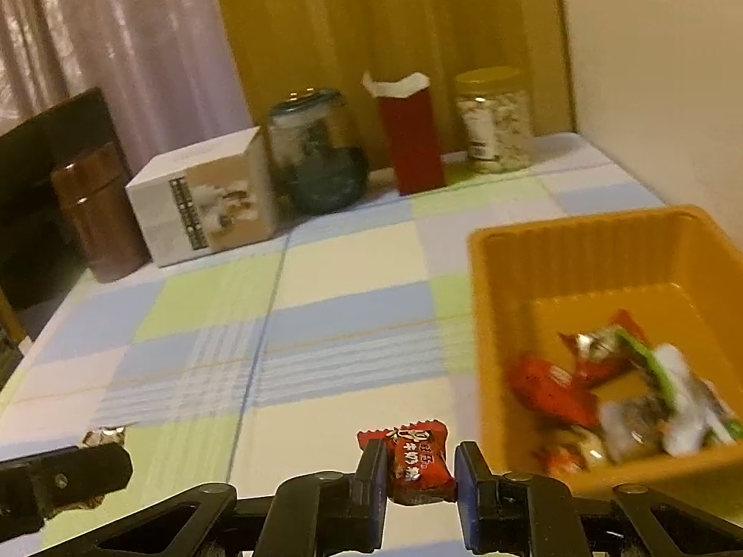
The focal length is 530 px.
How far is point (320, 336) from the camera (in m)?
0.48
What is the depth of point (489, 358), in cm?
30.7
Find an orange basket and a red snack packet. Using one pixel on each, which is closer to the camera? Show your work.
Orange basket: at (668, 265), depth ≈ 42.1 cm
Red snack packet: at (544, 386), depth ≈ 31.9 cm
Compare the depths: 31.9 < 42.1
Closer to the camera: red snack packet
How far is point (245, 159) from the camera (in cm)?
61.4
